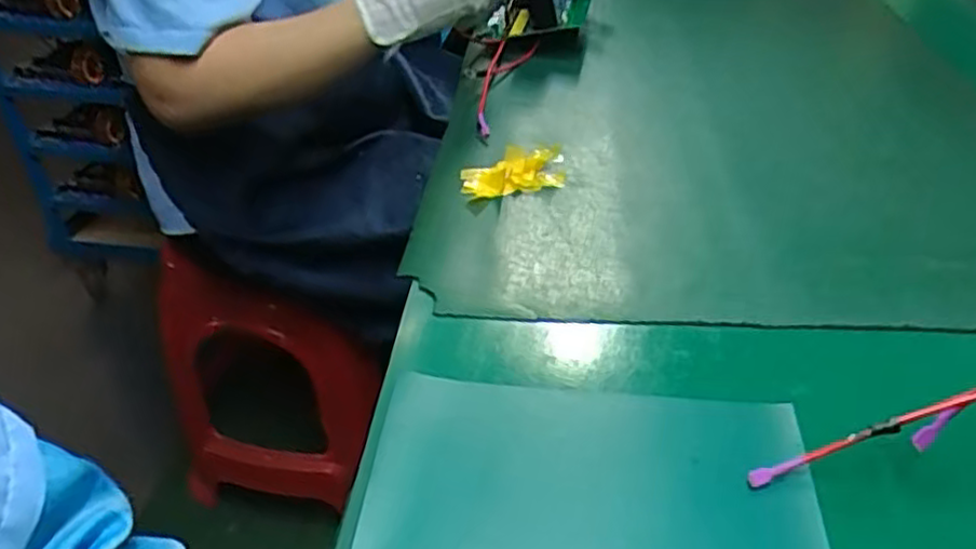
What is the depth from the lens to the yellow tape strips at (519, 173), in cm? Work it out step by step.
Opposite edges: (459, 176), (563, 159)
Physical size across the view ≈ 8.7 cm
Apparent size = √((563 − 459)² + (176 − 159)²) = 105 px
Focal length ≈ 750 px
Distance = focal length × physical size ÷ apparent size = 750 × 8.7 ÷ 105 = 62.1 cm
